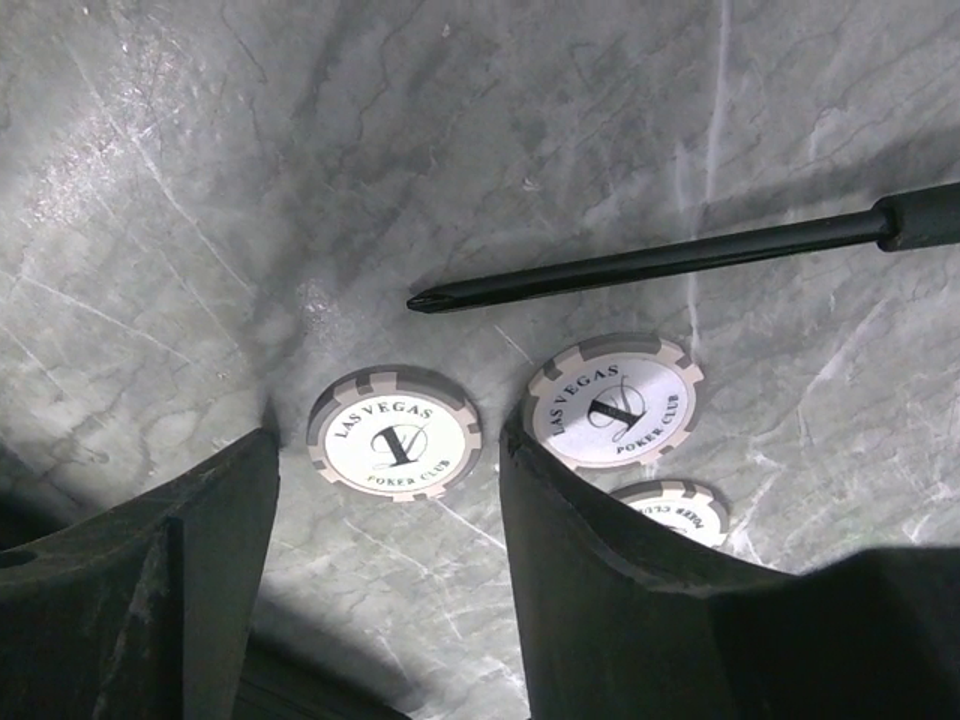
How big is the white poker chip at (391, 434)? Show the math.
Actual size: about 3.9 cm
Edges: (308, 434), (480, 434)
Size in the image = 480 - 308 = 172 px
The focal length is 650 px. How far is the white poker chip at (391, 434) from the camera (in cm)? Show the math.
Depth = focal length * actual size / size in the image = 650 * 3.9 / 172 = 14.7 cm
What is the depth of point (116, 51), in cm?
9.8
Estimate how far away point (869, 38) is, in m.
0.10
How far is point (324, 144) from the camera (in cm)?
10.7
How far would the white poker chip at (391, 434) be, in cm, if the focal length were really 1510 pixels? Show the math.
Depth = focal length * actual size / size in the image = 1510 * 3.9 / 172 = 34.2 cm
